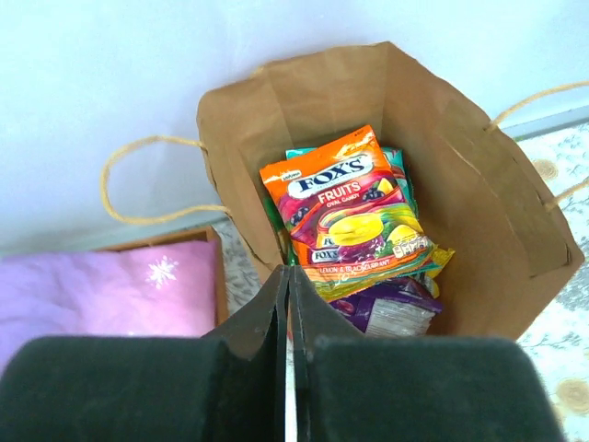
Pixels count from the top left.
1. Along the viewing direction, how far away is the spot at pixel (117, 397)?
3 centimeters or so.
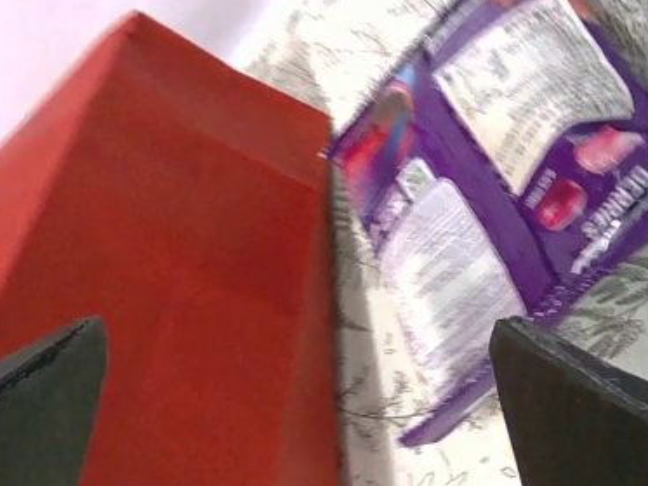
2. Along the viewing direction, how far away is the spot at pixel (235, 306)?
27 centimeters or so.
